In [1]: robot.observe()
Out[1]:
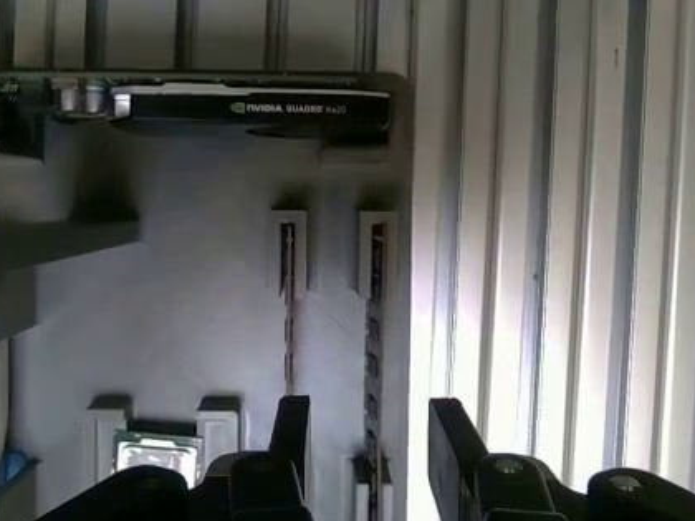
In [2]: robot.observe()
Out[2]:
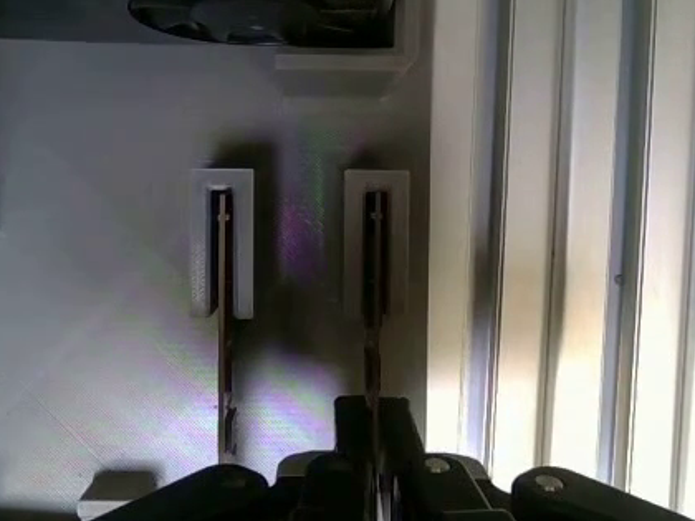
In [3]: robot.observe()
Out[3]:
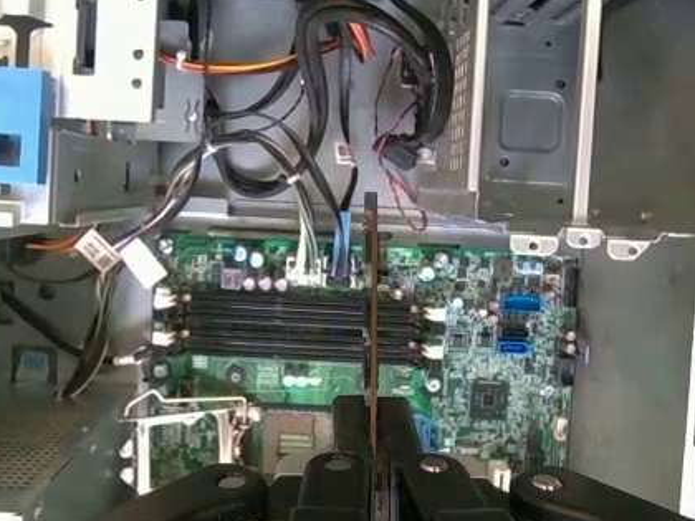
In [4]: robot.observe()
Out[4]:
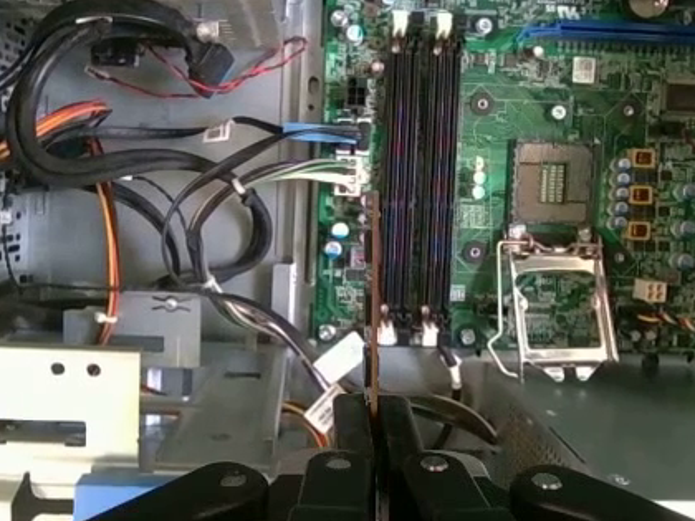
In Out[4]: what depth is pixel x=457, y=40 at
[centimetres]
31.2
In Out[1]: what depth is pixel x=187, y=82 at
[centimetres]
20.2
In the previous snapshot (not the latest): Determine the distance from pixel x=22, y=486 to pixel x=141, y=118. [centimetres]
15.3
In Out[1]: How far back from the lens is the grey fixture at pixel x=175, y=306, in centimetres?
27.9
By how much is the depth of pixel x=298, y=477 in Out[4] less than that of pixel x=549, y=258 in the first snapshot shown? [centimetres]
17.5
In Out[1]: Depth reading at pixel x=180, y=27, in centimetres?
27.3
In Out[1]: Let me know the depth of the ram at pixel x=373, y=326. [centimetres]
28.5
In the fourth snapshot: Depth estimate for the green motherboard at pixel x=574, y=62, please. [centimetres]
32.7
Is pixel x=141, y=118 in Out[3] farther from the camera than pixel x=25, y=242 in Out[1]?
yes
